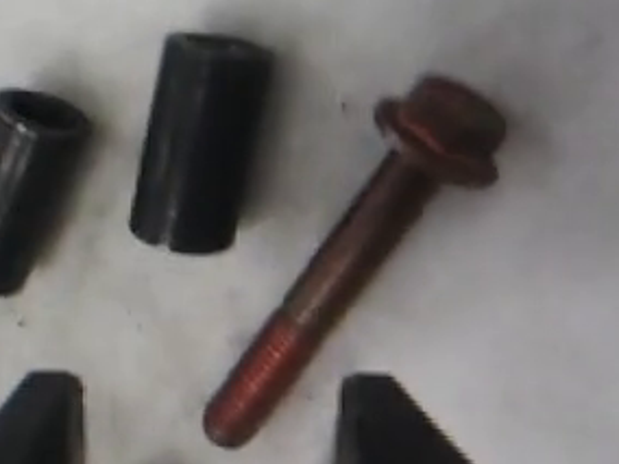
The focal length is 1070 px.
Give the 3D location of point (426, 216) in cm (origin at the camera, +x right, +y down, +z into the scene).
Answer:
(1.8, -0.2, 17.2)

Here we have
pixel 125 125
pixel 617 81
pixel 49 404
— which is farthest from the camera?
pixel 125 125

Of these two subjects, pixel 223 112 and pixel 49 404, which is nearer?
pixel 49 404

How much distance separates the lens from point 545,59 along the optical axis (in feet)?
0.53

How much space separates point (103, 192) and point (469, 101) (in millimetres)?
67

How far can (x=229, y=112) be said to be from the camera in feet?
0.54

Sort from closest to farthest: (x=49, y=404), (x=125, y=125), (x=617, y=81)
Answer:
(x=49, y=404) → (x=617, y=81) → (x=125, y=125)

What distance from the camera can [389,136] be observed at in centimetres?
15.6

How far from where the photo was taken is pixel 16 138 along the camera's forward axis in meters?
0.17

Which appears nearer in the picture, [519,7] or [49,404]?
[49,404]

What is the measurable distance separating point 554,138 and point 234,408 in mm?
67

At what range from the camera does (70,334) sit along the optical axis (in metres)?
0.20

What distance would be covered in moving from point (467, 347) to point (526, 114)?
3.8 cm

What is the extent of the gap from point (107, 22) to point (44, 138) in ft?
0.08

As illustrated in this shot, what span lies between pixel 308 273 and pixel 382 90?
0.03m

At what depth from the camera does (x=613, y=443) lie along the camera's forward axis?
0.563 ft

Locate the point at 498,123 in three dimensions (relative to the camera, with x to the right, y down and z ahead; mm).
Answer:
(28, -16, 161)

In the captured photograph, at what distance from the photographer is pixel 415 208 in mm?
165

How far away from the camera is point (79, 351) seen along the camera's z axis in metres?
0.20

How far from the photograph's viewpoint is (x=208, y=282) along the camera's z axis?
0.18 m

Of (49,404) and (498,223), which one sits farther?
(498,223)

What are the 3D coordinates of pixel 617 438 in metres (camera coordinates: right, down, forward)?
(0.046, 0.031, 0.171)
